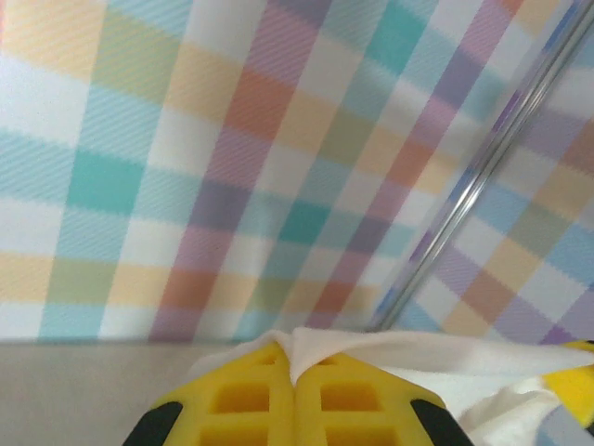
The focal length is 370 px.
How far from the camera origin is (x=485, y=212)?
0.819m

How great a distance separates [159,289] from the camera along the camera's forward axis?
0.637 m

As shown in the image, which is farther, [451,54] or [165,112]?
[451,54]

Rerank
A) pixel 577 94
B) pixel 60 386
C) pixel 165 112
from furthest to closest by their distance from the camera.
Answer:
pixel 577 94, pixel 60 386, pixel 165 112

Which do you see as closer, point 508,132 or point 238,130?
point 238,130

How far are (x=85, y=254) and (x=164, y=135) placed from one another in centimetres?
22.0

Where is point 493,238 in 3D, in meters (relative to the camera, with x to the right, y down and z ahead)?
(0.444, 0.031, 0.798)

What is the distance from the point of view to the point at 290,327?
0.845 metres

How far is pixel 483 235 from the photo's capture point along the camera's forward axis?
2.685 ft

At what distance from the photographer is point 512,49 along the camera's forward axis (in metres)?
0.692

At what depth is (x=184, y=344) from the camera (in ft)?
2.328

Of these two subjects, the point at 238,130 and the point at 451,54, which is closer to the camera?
the point at 238,130

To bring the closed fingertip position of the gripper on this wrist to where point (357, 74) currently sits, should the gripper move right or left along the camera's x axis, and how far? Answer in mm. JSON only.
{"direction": "right", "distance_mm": 105}

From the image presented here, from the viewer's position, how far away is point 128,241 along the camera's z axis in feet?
1.859

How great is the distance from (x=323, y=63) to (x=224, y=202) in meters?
0.266

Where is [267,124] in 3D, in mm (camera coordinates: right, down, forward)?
(-37, -154, 564)

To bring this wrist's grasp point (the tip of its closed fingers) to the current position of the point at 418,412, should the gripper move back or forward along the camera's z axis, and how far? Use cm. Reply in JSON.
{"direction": "back", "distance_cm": 3.3}

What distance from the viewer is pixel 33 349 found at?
1.866ft

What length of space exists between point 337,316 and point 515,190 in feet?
1.607

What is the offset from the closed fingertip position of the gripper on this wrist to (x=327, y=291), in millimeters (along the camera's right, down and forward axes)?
(80, 118, 742)

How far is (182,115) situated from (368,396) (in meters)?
0.499

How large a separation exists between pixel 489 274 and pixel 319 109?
0.532 m

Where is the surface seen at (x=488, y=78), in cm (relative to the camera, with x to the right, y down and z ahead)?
(38.4, -28.4, 70.4)

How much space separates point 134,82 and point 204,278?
35.1 cm

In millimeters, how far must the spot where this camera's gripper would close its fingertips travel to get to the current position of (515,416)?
219

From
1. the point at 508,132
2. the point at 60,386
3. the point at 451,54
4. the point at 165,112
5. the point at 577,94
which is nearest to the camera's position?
the point at 165,112

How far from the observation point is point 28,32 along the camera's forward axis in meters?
0.392
